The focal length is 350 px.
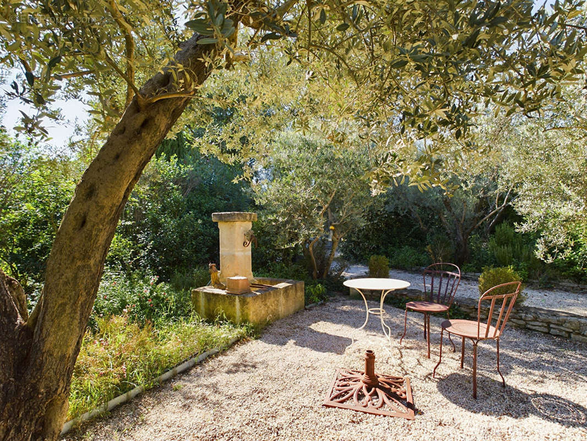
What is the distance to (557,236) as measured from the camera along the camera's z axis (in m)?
6.50

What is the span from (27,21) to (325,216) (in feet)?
25.1

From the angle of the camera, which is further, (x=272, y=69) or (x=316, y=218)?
(x=316, y=218)

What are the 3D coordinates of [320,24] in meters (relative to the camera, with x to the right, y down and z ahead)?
(0.15, -1.11, 1.97)

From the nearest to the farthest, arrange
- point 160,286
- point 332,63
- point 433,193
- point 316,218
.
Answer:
1. point 332,63
2. point 160,286
3. point 316,218
4. point 433,193

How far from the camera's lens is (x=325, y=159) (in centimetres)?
766

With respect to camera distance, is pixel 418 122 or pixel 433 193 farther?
pixel 433 193

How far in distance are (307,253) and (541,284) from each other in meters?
6.13

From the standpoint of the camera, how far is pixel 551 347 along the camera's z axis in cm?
490

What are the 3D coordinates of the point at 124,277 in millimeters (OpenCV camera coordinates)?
(-3009, 1003, 6156)

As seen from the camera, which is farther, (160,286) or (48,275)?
(160,286)

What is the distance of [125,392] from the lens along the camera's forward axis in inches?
131

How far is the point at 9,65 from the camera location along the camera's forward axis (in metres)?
2.06

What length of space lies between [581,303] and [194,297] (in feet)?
26.0

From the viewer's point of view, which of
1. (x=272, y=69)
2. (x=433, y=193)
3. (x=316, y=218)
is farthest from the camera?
(x=433, y=193)

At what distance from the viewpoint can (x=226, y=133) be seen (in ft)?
15.6

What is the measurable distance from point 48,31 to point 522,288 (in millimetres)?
6956

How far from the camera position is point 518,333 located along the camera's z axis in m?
5.48

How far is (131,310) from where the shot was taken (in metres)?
5.13

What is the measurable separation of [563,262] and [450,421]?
8.21 m

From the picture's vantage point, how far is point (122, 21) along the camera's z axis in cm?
143

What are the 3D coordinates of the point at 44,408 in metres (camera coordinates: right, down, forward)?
(-1.15, 0.87, 1.60)

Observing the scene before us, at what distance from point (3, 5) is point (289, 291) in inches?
215
